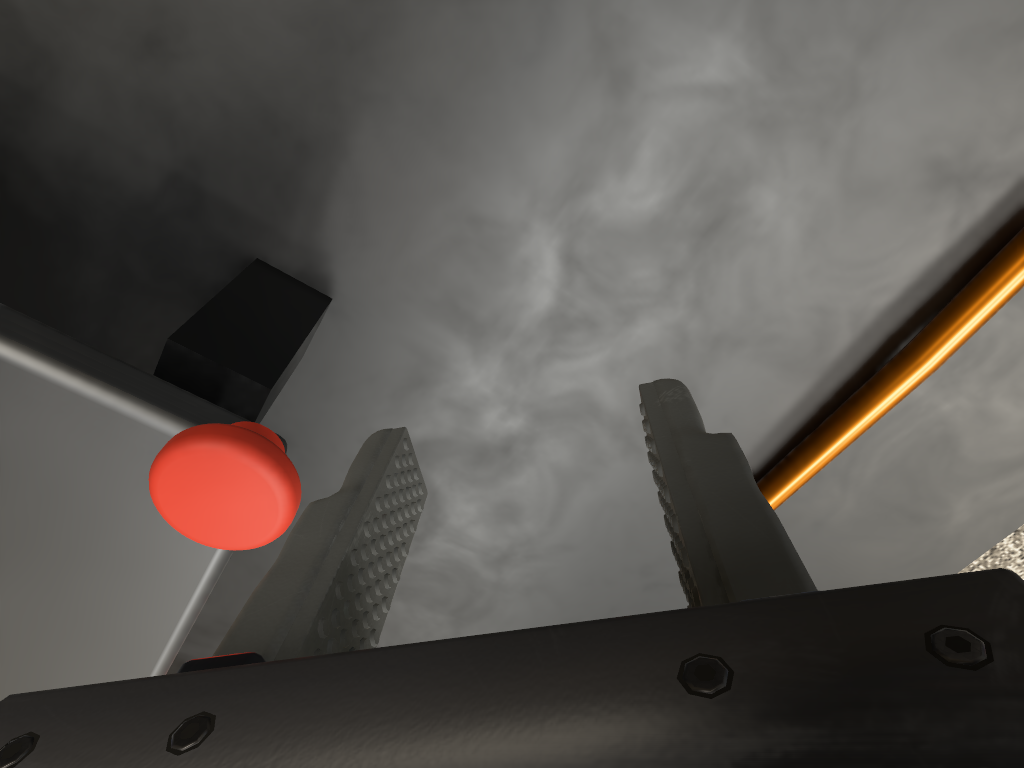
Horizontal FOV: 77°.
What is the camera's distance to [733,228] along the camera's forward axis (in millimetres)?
332

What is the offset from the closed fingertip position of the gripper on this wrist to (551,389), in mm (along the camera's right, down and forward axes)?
(20, -11, 225)

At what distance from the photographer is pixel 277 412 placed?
1.284 feet

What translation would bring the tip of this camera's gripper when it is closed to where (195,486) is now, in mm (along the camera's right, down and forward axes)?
(-89, 14, 16)

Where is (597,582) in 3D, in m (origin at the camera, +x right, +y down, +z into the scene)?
(0.061, 0.142, 0.459)

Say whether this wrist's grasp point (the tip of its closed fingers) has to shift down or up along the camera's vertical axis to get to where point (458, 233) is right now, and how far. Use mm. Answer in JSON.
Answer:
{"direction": "up", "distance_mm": 93}

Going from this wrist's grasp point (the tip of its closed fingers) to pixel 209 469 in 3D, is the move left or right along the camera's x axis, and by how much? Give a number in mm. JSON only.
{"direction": "left", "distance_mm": 84}

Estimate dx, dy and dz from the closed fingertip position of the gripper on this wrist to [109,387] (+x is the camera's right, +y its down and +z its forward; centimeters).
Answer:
(-13.7, -1.3, 5.6)

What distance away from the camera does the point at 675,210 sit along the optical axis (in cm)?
32.8

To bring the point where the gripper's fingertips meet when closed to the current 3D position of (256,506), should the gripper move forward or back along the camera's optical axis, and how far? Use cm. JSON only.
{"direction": "forward", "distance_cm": 2.0}

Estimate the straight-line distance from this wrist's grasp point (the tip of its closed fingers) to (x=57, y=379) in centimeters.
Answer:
16.0

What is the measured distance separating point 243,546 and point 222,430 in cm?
3.6

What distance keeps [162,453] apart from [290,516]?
0.04m

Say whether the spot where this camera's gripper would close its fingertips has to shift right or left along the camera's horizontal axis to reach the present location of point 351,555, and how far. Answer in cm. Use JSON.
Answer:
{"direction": "left", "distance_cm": 3.2}

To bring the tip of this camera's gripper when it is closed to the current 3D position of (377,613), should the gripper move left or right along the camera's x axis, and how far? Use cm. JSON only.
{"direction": "left", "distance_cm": 2.9}

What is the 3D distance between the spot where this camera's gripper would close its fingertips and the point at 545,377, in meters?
0.22

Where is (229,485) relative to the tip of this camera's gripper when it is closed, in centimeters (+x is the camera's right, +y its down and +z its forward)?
(-8.0, 1.3, 1.6)

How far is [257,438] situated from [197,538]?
0.04 metres

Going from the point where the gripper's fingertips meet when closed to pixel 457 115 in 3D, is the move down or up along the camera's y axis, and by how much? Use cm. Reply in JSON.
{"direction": "up", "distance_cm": 14.2}

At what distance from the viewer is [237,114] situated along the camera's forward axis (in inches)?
12.11
